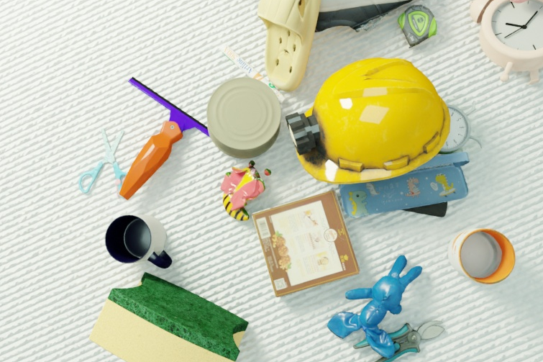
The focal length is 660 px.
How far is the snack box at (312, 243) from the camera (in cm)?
109.7
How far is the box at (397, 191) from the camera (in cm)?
106.9
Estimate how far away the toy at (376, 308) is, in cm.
105.6
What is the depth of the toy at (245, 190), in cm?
112.0
